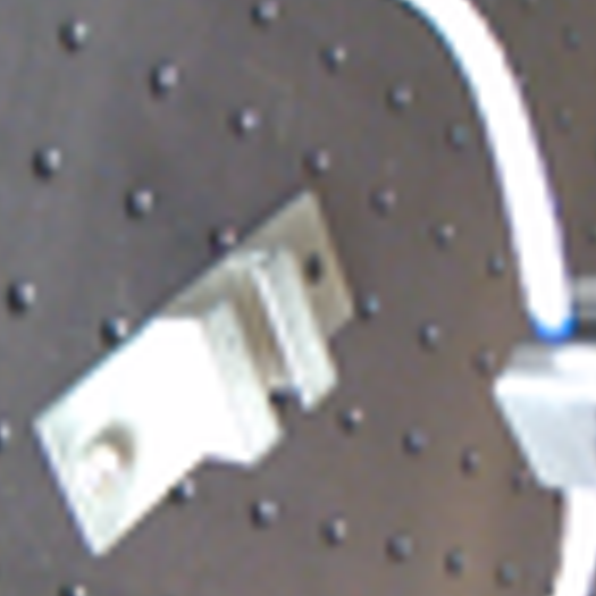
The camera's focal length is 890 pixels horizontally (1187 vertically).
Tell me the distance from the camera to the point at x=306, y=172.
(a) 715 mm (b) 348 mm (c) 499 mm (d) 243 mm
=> (d) 243 mm
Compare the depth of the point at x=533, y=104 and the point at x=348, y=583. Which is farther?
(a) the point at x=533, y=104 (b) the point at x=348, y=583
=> (a) the point at x=533, y=104
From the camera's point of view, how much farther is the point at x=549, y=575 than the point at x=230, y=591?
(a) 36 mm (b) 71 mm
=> (b) 71 mm
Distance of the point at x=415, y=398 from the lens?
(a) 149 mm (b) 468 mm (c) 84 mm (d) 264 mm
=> (d) 264 mm
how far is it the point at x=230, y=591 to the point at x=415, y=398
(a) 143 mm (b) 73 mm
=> (b) 73 mm
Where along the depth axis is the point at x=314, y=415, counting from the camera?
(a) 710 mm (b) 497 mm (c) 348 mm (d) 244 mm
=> (d) 244 mm
